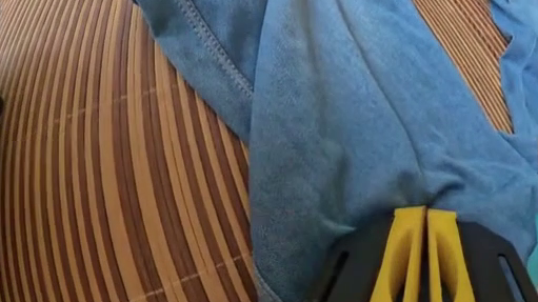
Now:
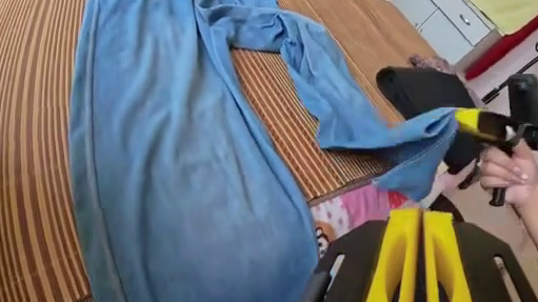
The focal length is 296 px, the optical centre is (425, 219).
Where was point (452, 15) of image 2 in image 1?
out of view
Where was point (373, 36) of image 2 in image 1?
out of view
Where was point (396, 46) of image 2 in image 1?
out of view
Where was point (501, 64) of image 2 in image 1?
out of view
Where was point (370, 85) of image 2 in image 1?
out of view
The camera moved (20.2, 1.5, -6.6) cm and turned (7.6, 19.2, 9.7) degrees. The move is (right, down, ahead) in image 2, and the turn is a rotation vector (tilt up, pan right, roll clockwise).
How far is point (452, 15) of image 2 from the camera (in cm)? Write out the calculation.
Same point in image 1: out of view, so can't triangulate
Depth by eye ~ 200.3 cm
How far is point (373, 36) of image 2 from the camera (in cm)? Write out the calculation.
Same point in image 1: out of view, so can't triangulate
Depth by eye ~ 90.8 cm
